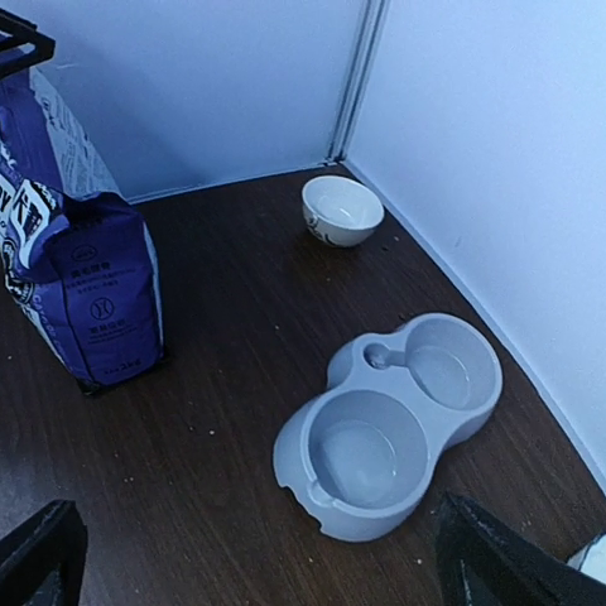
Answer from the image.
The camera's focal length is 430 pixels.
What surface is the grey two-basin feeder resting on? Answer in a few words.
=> The dark wood-look floor
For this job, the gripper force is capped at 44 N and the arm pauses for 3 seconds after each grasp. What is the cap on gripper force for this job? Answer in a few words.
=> 44 N
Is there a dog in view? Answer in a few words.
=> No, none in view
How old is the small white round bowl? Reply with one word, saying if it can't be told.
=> Unknown
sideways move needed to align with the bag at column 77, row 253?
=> left: 13.5 cm
